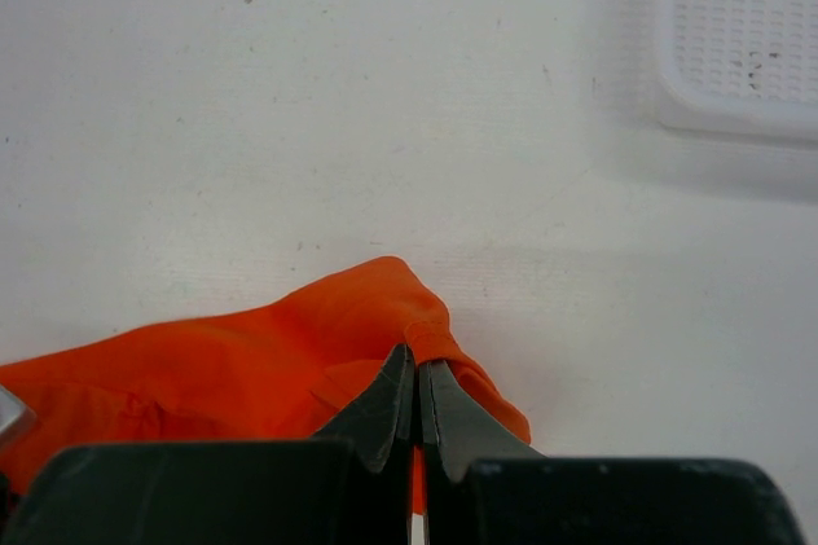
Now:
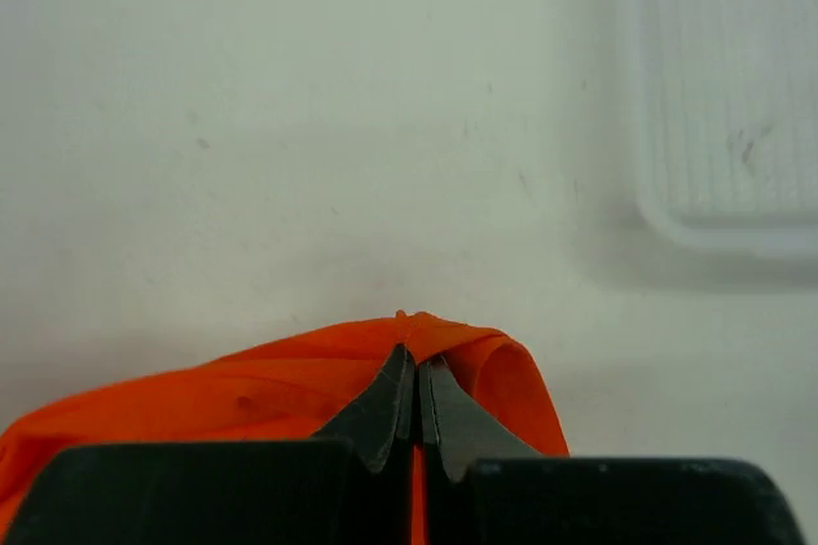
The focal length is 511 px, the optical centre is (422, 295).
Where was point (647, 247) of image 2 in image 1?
[652, 154]
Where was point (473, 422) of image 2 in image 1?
on the gripper
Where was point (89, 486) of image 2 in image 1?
on the gripper
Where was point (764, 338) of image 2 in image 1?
[748, 247]
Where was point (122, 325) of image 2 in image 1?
[153, 166]
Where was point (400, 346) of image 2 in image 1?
on the gripper
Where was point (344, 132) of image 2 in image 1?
[388, 18]
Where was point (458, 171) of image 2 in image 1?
[488, 65]
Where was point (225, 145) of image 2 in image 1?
[276, 16]
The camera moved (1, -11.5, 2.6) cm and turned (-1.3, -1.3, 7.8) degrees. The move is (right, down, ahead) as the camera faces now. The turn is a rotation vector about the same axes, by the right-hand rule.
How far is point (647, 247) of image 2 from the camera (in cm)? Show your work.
Same point in image 1: (652, 154)
Lens distortion: small
Corrected for the turn = (652, 154) rotated by (1.3, 1.3, -7.8) degrees = (645, 109)
Shift in y = 109 − 247 = -138 px
Pixels from centre = 109 − 295 = -186 px
Depth = (focal length × move down − pixels from centre × move ahead) ÷ shift = (511 × (-11.5) − (-186) × 2.6) ÷ (-138) = (-5876.5 − (-483.6)) ÷ (-138) = -5392.9 ÷ (-138) = 39.1 cm
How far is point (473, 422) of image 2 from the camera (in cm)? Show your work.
Same point in image 1: it moves with the camera, so can't triangulate
Depth ≈ 8.8 cm
